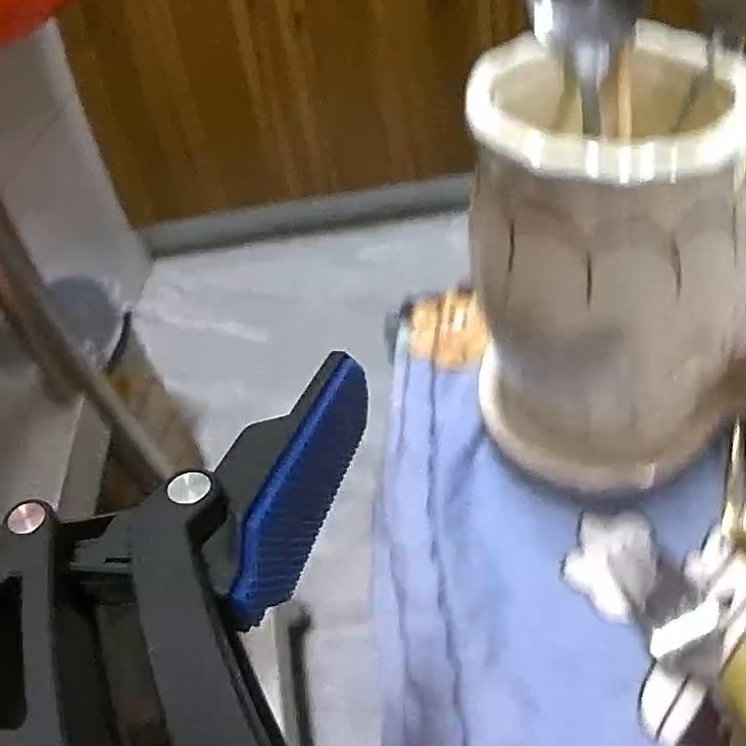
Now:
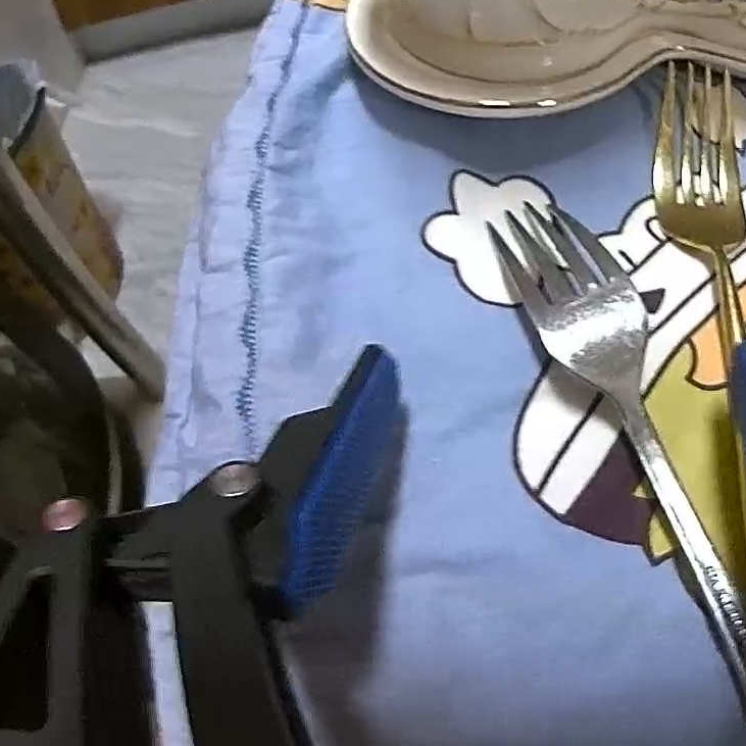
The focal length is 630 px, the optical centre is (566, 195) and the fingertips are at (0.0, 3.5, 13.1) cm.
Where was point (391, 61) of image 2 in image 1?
[523, 441]
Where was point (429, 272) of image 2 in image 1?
[569, 603]
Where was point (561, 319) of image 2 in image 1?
[662, 627]
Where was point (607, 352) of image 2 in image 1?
[695, 649]
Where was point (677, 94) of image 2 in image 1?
[741, 446]
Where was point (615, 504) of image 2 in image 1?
[704, 736]
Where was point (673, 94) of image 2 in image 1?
[738, 446]
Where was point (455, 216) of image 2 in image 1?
[582, 553]
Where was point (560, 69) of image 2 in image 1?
[655, 443]
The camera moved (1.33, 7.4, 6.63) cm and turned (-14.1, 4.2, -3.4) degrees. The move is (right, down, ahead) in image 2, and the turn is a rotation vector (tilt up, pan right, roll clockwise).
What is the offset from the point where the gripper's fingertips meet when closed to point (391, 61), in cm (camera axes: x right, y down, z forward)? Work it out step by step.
In image 1: (523, 441)
Lens distortion: too large to triangulate
Depth by eye ≈ 17.2 cm
Right of the camera ≈ -5.0 cm
Down from the camera ≈ -3.8 cm
From the fingertips = (right, down, depth) - fingertips = (-5.0, -3.8, 17.2) - (0.0, 3.5, 13.1) = (-5.0, -7.3, 4.1) cm
Between the fingers? no
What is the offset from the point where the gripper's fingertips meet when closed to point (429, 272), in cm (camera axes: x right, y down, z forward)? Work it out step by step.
In image 1: (569, 603)
Lens distortion: too large to triangulate
Depth by eye ≈ 15.4 cm
Right of the camera = (x - centre x) × depth / focal length = (429 - 566) × 15.4 / 630 = -3.3 cm
Down from the camera = (y - centre y) × depth / focal length = (272 - 195) × 15.4 / 630 = 1.9 cm
From the fingertips = (right, down, depth) - fingertips = (-3.3, 1.9, 15.4) - (0.0, 3.5, 13.1) = (-3.3, -1.6, 2.3) cm
Between the fingers? no
